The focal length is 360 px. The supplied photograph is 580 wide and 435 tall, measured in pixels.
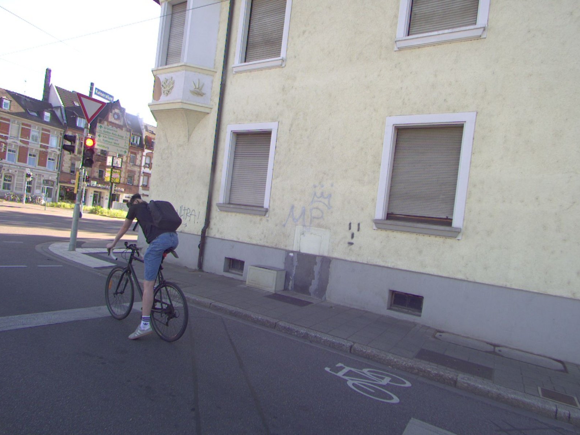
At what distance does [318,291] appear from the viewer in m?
7.26

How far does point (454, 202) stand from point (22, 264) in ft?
28.9

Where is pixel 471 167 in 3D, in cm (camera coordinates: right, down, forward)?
(307, -81, 607)

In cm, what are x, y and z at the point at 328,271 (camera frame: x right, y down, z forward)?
(79, 105, 721)

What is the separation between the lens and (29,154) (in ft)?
168

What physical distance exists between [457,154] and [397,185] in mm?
1135

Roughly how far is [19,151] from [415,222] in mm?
59773

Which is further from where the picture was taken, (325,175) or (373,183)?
(325,175)

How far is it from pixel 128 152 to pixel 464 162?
9386mm

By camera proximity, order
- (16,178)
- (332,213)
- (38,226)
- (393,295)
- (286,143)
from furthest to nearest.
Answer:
(16,178), (38,226), (286,143), (332,213), (393,295)

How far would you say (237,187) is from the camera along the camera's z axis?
889cm

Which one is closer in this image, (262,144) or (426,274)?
(426,274)

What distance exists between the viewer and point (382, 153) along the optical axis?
22.5 ft

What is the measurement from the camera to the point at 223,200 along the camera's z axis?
8882mm

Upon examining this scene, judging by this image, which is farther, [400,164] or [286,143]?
[286,143]

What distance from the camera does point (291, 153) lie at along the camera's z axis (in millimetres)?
7927

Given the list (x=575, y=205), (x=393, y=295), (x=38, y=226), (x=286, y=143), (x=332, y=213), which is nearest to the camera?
(x=575, y=205)

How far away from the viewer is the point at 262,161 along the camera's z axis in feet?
28.0

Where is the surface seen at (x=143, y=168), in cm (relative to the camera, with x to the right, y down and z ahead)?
(-2729, -875, 6695)

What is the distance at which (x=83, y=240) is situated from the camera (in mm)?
12609

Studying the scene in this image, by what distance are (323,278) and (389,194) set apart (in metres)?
2.05

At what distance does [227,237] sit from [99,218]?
23896 millimetres

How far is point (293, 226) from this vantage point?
307 inches
